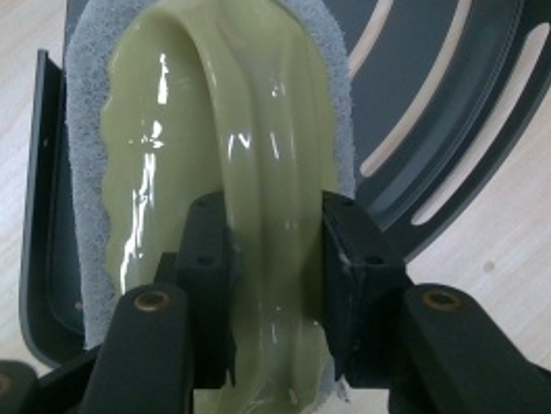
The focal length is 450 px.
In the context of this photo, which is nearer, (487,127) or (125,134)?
(125,134)

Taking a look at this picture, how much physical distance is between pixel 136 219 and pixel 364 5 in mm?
171

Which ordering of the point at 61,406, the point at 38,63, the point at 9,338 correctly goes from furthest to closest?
the point at 9,338, the point at 38,63, the point at 61,406

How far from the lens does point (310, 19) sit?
13.7 cm

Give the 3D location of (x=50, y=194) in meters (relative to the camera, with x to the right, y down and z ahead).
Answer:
(-0.098, -0.005, 0.188)

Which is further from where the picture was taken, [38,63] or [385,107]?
[385,107]

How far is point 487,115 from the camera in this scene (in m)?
0.235

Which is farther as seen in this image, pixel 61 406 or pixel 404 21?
pixel 404 21

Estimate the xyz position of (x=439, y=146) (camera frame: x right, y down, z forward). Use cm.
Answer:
(8.3, -3.1, 23.9)

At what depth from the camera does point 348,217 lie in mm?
95

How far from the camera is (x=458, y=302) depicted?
0.074m

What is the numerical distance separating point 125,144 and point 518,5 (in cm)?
22.5

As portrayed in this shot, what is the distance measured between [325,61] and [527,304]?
206 mm

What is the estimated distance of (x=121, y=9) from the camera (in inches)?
4.85

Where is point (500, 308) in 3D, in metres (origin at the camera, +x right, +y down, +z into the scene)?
(0.122, 0.056, 0.261)

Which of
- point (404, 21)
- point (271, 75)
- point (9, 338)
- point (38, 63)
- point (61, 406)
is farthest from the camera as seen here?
point (404, 21)

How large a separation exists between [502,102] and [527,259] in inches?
3.48

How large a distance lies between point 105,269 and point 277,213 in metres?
0.054

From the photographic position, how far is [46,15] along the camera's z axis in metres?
0.186

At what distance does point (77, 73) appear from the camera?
0.391 feet

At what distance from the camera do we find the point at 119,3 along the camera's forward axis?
0.406 ft

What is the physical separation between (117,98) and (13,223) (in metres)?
0.118

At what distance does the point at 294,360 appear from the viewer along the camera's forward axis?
98 millimetres
